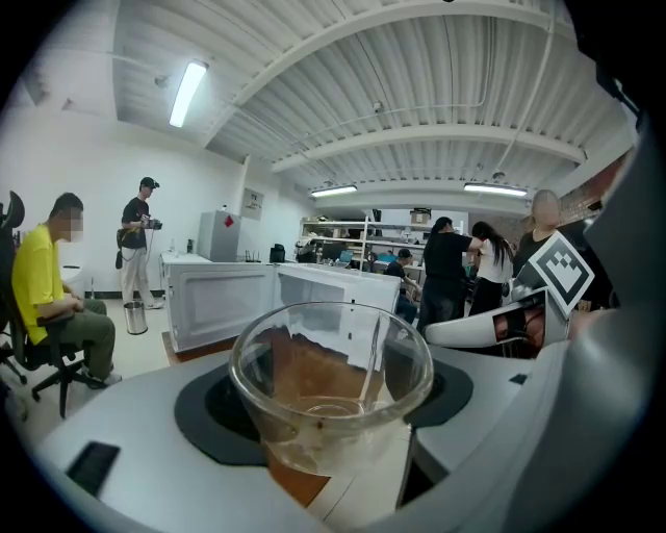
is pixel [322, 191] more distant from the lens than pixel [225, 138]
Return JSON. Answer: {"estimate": true}
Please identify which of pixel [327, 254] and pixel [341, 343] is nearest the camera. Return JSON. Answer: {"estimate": "pixel [341, 343]"}
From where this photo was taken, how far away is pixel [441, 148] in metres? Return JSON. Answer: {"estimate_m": 1.90}
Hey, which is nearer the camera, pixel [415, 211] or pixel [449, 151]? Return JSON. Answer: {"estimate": "pixel [449, 151]"}
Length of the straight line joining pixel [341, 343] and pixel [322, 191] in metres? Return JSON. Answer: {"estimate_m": 3.89}
